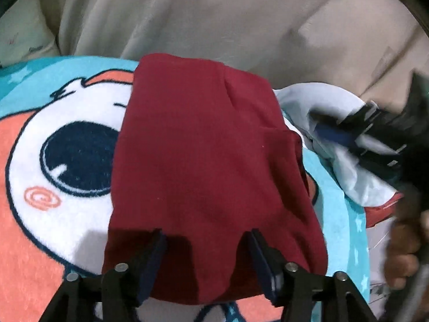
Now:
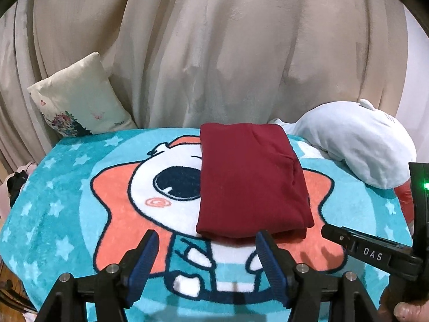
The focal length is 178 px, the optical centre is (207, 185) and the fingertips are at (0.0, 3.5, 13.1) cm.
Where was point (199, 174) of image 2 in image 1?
[116, 140]
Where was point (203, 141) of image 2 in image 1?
[138, 79]
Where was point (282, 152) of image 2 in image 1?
[271, 125]
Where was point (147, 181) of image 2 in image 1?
[34, 149]
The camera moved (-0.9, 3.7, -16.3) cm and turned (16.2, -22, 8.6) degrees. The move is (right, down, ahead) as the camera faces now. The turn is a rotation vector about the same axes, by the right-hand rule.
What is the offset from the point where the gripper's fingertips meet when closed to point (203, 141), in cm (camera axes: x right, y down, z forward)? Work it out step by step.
In image 1: (138, 79)
Lens distortion: too large to triangulate
Estimated depth ~ 34.1 cm
Right of the camera ~ -0.8 cm
Down from the camera ~ -8.6 cm
Offset = (right, down, depth) - fingertips = (-0.8, -8.6, 34.1) - (0.0, 3.5, 13.1) = (-0.8, -12.1, 21.0) cm
Between the fingers? no
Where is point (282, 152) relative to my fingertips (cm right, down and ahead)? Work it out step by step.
In image 1: (271, 125)
Lens distortion: small
With the camera's turn undone = (271, 125) rotated by (-16.2, 22, -8.6) degrees = (349, 155)
Disparity in x = 349 - 282 = 67 px
Pixels from centre = 349 - 207 = 142 px
Depth = (focal length * move right - pixels from centre * move ahead) / disparity = (178 * (-0.9) - 142 * (-16.3)) / 67 = (-160.2 - (-2314.6)) / 67 = 2154.4 / 67 = 32.2 cm
Right of the camera ~ 14.6 cm
Down from the camera ~ -6.5 cm
Offset = (right, down, depth) - fingertips = (14.6, -6.5, 32.2) - (0.0, 3.5, 13.1) = (14.6, -10.0, 19.1) cm
Between the fingers? no
